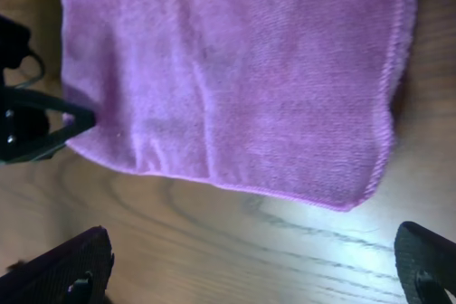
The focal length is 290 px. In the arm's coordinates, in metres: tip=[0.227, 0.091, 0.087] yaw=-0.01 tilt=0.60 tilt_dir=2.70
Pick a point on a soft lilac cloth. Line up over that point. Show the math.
Soft lilac cloth: at (232, 72)
Spot straight below the gripper: (336, 171)
Offset right in the image ≈ -0.076 m
Offset up in the image ≈ 0.060 m
Image right, in the arm's axes = (cos(yaw), sin(yaw)) = (cos(-0.01), sin(-0.01)) = (1.000, -0.010)
Image up, in the arm's axes = (-sin(yaw), cos(yaw)) = (0.010, 1.000)
Move = offset right × image right + offset up × image up = -0.076 × (1.000, -0.010) + 0.060 × (0.010, 1.000) = (-0.075, 0.061) m
Goal = tip + move = (0.227, 0.091) + (-0.075, 0.061) = (0.152, 0.152) m
Length of the move = √((-0.075)² + 0.061²) = 0.097 m
Lined up to begin with (within 0.02 m)? 0.097 ≥ 0.02, so no
